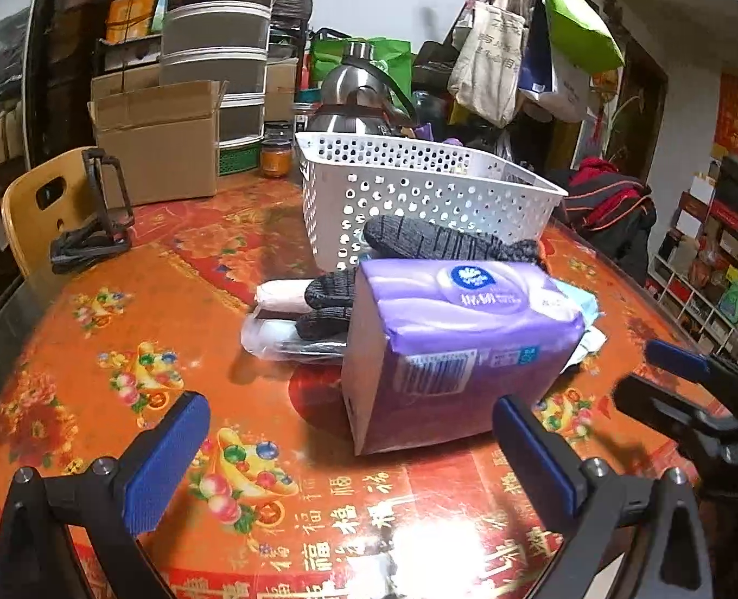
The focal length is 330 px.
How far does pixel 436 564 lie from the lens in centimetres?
13.5

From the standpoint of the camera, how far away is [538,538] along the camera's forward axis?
14.5cm

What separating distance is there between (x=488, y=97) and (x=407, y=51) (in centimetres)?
44.6

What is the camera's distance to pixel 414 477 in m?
0.18

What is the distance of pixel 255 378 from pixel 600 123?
277.8cm

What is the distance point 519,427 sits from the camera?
8.9 centimetres

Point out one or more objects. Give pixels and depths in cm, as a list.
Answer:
- perforated basket (431, 194): 29.2 cm
- purple tissue pack (458, 346): 13.6 cm
- table (89, 335): 22.0 cm

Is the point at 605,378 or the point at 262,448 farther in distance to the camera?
the point at 605,378

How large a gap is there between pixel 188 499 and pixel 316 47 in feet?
4.49

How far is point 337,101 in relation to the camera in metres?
0.50

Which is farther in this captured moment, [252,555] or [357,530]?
[357,530]

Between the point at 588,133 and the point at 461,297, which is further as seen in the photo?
the point at 588,133

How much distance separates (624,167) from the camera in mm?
1812

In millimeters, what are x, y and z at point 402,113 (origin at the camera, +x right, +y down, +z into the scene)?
(60, -316, 504)

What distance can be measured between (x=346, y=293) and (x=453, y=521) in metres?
0.16

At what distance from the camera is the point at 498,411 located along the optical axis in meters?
0.10

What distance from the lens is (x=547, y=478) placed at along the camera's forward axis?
7.0cm

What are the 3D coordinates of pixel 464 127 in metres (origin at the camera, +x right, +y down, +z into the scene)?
(0.391, -0.690, 1.178)
